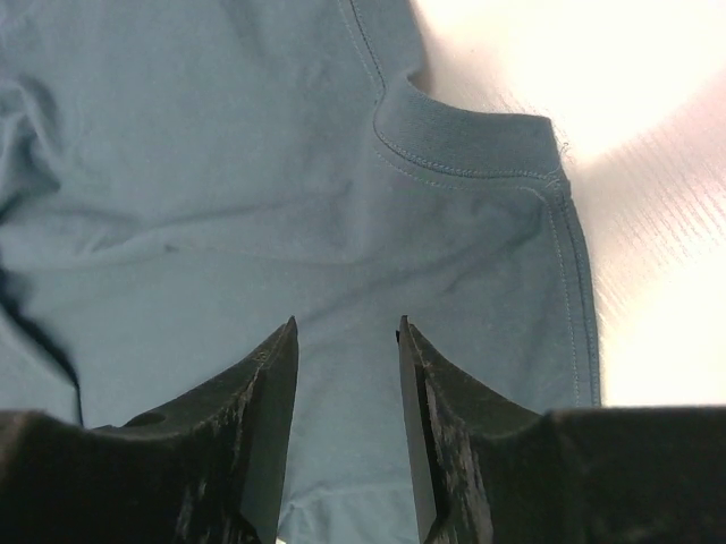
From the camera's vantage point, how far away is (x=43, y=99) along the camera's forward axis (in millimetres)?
299

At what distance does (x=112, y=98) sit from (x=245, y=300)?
0.16 metres

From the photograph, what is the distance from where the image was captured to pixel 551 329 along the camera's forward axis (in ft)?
0.67

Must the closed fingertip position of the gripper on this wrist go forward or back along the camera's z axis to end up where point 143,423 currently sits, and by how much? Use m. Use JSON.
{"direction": "back", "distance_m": 0.077}

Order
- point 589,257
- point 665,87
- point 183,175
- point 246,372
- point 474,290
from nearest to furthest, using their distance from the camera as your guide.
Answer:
point 246,372
point 665,87
point 589,257
point 474,290
point 183,175

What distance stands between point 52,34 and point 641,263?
36.3cm

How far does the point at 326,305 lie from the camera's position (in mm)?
249

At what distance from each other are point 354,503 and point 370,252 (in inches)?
6.44

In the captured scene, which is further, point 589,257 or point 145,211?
point 145,211

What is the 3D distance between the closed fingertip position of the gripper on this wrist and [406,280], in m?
0.09

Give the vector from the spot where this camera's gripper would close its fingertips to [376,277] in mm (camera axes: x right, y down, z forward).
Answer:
(11, -18, 85)

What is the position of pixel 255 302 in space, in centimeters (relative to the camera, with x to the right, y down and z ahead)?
(-6.6, 1.7, 26.8)

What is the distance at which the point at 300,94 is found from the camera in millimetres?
225

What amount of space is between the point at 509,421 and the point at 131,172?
294 millimetres

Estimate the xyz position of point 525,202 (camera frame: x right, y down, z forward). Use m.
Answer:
(0.068, -0.031, 0.190)

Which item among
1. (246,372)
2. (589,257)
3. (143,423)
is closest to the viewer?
(143,423)

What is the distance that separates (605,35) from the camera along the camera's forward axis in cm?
16.9

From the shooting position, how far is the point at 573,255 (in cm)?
19.1

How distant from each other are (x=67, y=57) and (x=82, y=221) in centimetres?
10.7

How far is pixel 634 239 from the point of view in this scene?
0.18 m

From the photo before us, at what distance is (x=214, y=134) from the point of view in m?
0.25

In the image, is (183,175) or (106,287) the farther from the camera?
(106,287)

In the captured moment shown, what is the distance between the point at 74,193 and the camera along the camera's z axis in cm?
31.3

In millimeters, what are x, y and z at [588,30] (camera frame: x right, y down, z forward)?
(86, -95, 171)

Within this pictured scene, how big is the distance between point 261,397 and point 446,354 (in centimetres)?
14.8

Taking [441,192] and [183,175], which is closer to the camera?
[441,192]

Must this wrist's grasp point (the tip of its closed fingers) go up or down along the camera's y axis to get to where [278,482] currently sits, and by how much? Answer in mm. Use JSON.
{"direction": "down", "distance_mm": 34}
